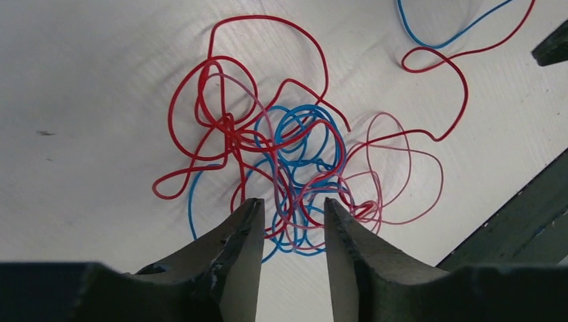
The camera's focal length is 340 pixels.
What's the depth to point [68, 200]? 19.1 centimetres
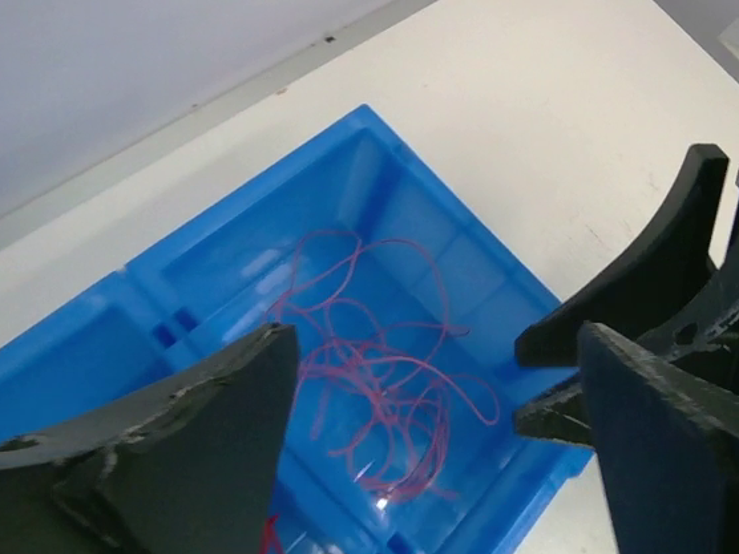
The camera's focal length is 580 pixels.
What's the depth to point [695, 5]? 57.7 centimetres
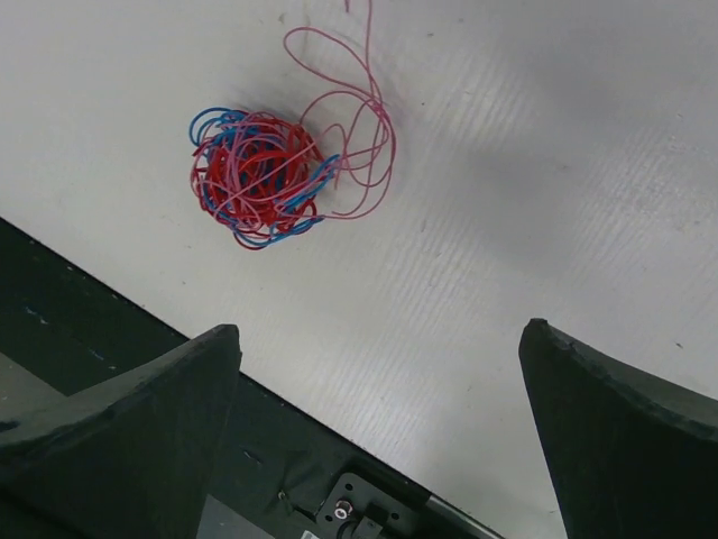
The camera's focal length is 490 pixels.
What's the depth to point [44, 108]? 34.9 centimetres
